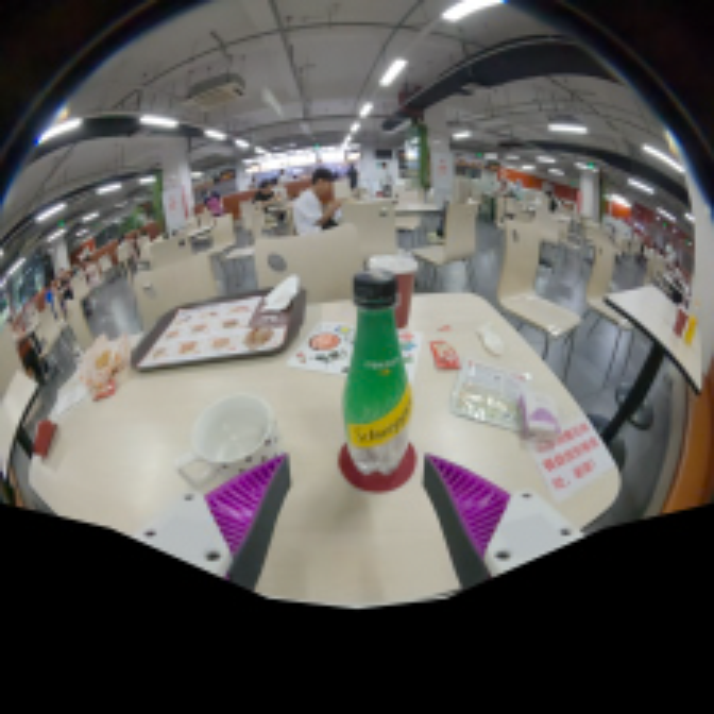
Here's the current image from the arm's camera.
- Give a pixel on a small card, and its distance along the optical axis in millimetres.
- (575, 466), 256 millimetres
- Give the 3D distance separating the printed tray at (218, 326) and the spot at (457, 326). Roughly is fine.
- Somewhere around 515 millimetres.
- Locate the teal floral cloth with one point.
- This photo doesn't show any teal floral cloth.
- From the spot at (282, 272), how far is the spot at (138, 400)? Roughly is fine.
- That's roughly 569 millimetres.
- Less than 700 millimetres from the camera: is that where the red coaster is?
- Yes
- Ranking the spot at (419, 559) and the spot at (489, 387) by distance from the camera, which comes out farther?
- The spot at (489, 387) is the farther one.
